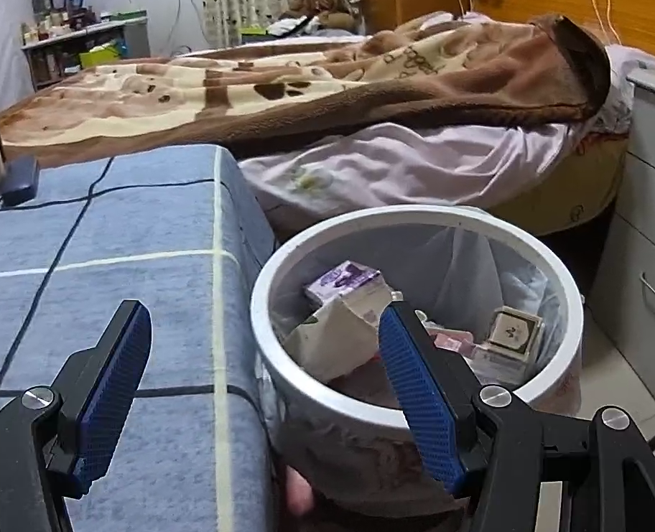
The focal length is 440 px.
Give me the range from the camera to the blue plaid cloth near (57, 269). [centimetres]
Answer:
The blue plaid cloth near (57, 269) sits about 34.8 centimetres away.
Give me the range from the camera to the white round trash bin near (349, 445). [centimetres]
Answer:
The white round trash bin near (349, 445) sits about 23.6 centimetres away.
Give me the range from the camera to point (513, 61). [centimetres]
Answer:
Point (513, 61) sits about 83.0 centimetres away.
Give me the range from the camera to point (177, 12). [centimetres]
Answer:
Point (177, 12) sits about 238.0 centimetres away.
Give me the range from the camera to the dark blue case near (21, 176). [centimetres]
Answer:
The dark blue case near (21, 176) sits about 49.1 centimetres away.
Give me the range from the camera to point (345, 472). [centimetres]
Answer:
Point (345, 472) sits about 25.3 centimetres away.
